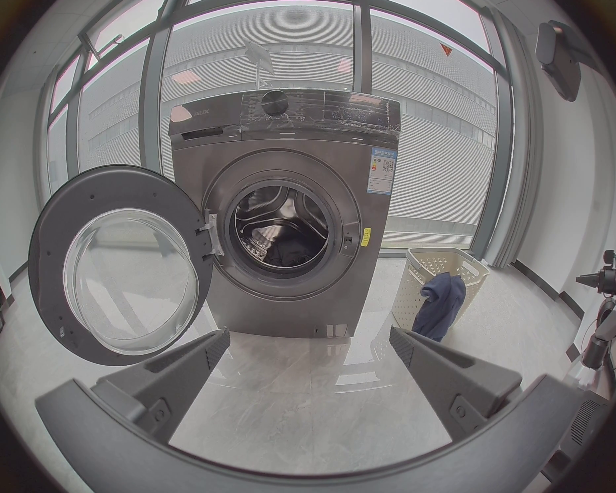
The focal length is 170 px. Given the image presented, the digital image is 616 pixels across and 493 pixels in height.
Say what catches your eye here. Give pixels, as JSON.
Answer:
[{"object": "drum", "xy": [286, 236]}]

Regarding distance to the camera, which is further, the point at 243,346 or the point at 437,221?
the point at 437,221

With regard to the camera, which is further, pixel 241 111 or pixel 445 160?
pixel 445 160

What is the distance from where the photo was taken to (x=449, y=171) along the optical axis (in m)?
1.086

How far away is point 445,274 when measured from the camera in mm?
480

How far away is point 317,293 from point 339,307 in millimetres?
101

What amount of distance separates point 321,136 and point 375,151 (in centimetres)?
13.2

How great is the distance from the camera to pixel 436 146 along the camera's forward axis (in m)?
1.003

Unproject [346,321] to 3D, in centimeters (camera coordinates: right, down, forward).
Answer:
(14.7, 28.7, 61.9)

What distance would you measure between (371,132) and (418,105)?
1.124 m

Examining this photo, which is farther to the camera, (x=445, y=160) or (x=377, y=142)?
(x=445, y=160)

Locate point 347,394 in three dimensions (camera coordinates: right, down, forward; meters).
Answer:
(0.137, 0.510, 0.470)

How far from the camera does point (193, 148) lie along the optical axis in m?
0.345

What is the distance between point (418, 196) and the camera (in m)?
1.190

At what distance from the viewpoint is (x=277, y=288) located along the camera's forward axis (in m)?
0.546

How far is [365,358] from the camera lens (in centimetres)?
59.6

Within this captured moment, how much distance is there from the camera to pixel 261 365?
557 millimetres

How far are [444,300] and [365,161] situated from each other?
1.694 ft
